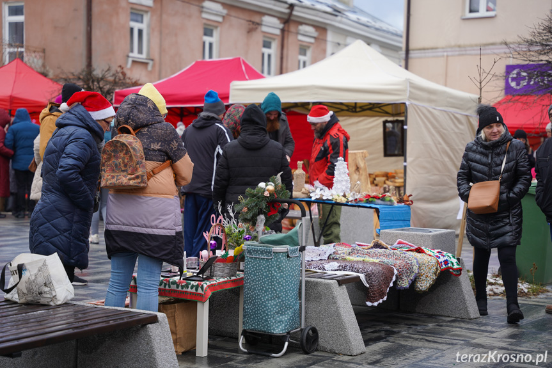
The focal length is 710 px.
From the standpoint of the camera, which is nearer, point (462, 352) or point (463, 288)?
point (462, 352)

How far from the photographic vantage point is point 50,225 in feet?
16.1

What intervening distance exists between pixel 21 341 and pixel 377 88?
777 centimetres

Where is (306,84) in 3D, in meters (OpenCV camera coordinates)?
(0.44, -1.48, 10.50)

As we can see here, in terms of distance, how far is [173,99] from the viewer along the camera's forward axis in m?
13.3

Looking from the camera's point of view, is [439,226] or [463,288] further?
[439,226]

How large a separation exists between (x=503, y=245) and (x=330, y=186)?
2879 millimetres

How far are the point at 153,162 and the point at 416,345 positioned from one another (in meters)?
2.33

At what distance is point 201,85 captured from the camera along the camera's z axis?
1330 centimetres

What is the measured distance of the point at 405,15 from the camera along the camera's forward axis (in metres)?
21.1

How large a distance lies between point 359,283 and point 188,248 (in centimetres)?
243

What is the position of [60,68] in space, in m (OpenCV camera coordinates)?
(-6.11, -3.28, 20.12)

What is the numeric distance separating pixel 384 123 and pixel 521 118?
13.6 feet

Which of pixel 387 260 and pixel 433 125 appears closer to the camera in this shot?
pixel 387 260

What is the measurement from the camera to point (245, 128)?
19.9 ft

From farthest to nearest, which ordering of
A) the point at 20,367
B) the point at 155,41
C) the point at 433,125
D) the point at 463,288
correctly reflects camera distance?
the point at 155,41 → the point at 433,125 → the point at 463,288 → the point at 20,367

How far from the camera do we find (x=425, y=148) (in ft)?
38.1

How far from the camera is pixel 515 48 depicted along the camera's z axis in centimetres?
1770

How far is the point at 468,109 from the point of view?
1262cm

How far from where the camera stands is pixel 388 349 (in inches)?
199

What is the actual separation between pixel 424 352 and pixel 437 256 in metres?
1.30

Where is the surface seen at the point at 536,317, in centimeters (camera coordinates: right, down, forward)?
(231, 118, 630)

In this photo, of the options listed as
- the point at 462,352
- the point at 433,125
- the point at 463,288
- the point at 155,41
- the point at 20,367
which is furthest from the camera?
the point at 155,41
